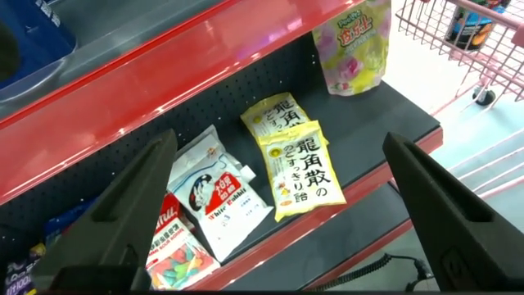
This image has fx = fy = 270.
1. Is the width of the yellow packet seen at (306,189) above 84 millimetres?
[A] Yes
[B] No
[A]
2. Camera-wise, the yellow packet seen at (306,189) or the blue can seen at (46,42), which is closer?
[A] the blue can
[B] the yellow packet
[A]
